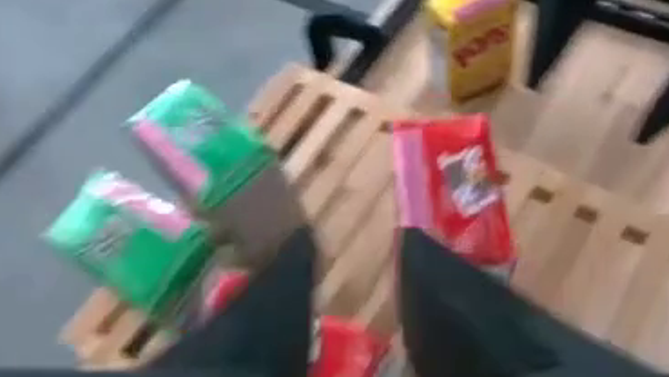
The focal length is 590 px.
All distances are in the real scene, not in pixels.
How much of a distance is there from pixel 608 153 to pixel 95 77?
181.1 centimetres

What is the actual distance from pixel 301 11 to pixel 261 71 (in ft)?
0.918

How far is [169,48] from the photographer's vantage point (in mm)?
1985

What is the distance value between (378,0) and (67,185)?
1147 mm

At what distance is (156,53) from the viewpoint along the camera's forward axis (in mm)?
1980

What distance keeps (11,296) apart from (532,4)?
152.2cm

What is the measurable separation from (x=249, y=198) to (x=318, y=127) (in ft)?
0.538

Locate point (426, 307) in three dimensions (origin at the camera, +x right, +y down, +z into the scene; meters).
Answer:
(0.013, 0.017, 0.088)

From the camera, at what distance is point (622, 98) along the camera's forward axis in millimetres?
584

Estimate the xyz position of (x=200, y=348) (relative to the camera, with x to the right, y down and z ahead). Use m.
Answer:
(-0.014, 0.017, 0.063)

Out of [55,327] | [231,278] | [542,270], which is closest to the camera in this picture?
[231,278]

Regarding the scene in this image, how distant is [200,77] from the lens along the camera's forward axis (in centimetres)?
188.7

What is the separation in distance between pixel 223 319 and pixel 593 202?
0.331 m

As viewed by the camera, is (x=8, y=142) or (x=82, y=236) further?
(x=8, y=142)

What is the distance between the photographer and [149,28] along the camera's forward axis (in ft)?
6.719

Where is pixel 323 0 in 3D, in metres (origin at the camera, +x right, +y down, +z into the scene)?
(-0.039, -0.639, 1.966)

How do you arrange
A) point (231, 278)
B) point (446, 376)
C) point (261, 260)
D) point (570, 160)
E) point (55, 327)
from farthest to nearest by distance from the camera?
point (55, 327)
point (570, 160)
point (261, 260)
point (231, 278)
point (446, 376)

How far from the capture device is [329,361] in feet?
0.690

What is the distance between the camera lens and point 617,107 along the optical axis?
0.580 metres

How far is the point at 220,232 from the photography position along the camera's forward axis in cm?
26.1

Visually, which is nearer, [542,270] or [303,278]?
[303,278]

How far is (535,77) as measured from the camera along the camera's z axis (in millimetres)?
294

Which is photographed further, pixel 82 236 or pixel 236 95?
pixel 236 95
